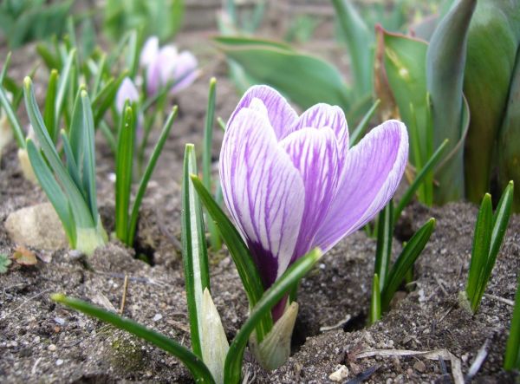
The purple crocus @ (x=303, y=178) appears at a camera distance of 223 millimeters.
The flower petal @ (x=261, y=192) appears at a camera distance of 222 millimeters.
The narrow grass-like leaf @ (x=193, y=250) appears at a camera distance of 242 millimeters.
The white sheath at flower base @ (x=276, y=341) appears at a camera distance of 248 millimeters.
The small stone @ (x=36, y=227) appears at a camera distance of 310 millimeters.
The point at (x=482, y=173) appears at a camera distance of 323 millimeters.
